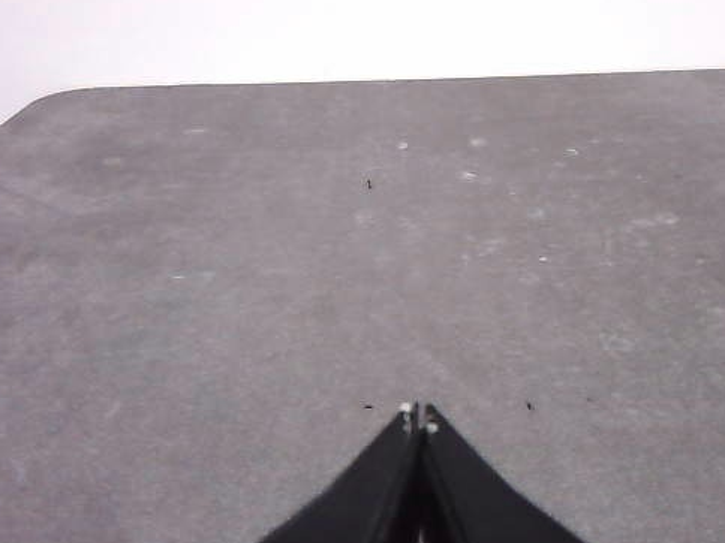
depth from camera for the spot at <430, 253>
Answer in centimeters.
42.3
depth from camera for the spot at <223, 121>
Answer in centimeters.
65.6
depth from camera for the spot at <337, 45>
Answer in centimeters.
72.5
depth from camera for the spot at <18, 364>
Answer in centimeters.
34.8
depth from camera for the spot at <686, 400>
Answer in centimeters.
29.8
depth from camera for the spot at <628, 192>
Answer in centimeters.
48.5
